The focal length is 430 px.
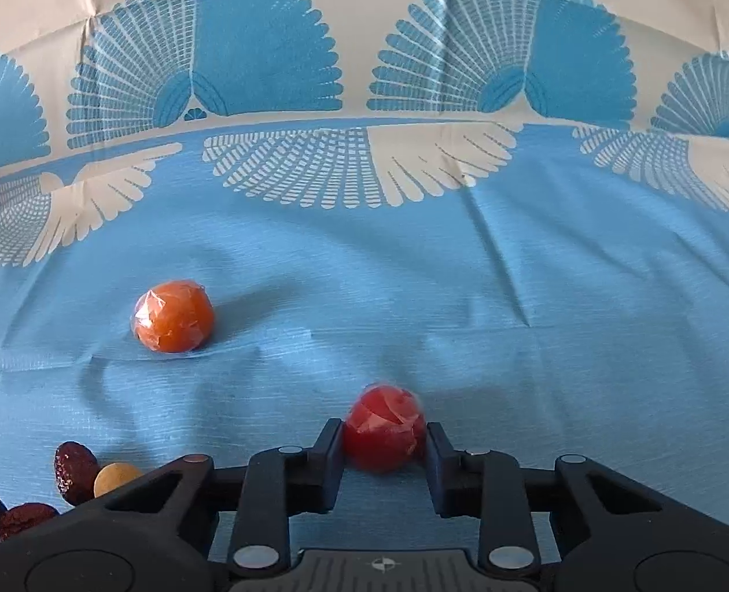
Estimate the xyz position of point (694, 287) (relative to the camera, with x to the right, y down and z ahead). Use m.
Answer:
(0.197, -0.009, 0.206)

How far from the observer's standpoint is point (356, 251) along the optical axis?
24.3 cm

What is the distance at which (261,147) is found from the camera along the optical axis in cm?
34.3

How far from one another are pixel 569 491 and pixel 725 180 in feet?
1.36

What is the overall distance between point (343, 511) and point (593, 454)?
0.10 meters

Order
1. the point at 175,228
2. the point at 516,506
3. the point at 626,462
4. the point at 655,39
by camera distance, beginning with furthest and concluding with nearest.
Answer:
the point at 655,39 → the point at 175,228 → the point at 626,462 → the point at 516,506

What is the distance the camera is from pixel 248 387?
182 mm

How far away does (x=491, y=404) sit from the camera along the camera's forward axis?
0.554ft

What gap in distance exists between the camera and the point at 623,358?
0.584 feet

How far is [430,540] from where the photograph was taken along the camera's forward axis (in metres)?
0.13

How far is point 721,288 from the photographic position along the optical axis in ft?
0.66

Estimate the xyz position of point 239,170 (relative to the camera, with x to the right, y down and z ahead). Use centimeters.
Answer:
(-9.9, -10.0, 32.3)

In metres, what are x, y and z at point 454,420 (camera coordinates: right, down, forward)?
(0.036, 0.049, 0.165)

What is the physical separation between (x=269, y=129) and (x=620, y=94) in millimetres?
348

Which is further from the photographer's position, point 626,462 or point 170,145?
point 170,145

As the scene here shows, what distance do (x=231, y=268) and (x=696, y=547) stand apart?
0.24 m

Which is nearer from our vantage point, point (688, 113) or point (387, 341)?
point (387, 341)

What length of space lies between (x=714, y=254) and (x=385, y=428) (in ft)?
0.87

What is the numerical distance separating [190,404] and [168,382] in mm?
19

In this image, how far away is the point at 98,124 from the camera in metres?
0.34

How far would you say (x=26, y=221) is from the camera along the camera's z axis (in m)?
0.32

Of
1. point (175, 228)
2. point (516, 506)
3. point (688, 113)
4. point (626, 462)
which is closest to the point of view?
point (516, 506)

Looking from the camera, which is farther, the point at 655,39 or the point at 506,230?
the point at 655,39
